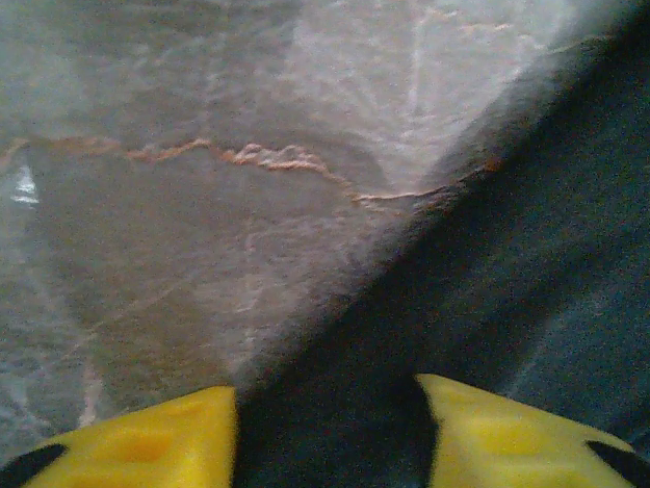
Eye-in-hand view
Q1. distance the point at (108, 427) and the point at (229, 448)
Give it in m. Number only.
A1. 0.028

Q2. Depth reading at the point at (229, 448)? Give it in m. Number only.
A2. 0.089

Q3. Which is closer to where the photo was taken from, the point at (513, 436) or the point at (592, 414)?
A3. point at (513, 436)

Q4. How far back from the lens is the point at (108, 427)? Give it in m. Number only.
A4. 0.070

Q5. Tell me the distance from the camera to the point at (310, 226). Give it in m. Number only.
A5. 0.071

